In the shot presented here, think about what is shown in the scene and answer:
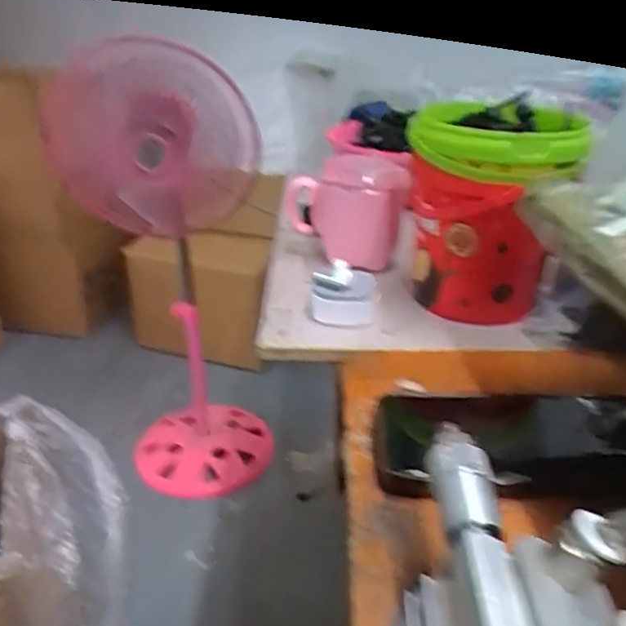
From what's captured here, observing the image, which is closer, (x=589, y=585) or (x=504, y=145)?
(x=589, y=585)

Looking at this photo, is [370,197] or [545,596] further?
[370,197]

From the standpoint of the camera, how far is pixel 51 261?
1695 millimetres

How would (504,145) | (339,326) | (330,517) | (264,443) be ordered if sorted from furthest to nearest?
1. (264,443)
2. (330,517)
3. (339,326)
4. (504,145)

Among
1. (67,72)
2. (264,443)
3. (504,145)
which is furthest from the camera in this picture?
(264,443)

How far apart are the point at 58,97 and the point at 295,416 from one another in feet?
3.042

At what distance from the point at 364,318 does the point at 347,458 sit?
15.2cm

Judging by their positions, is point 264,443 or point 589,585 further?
point 264,443

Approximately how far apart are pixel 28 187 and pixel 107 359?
1.845ft

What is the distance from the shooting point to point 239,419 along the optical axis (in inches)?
58.84

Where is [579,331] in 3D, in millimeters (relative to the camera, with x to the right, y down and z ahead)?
(201, 14, 454)

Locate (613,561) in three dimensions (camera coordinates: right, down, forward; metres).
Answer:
(0.082, 0.068, 0.164)

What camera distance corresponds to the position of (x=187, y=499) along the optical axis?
51.27 inches

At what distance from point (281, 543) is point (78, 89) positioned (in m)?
0.937

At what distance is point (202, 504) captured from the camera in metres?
1.298

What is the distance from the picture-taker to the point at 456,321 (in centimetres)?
50.6

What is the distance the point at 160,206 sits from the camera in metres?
1.019

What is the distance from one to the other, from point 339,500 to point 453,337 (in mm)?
878

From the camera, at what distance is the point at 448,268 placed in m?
0.496

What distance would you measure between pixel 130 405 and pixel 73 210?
0.595 meters

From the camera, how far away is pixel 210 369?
173.3cm

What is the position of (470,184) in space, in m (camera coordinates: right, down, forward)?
(0.113, -0.092, 0.436)

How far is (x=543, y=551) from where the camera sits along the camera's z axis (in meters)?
0.177
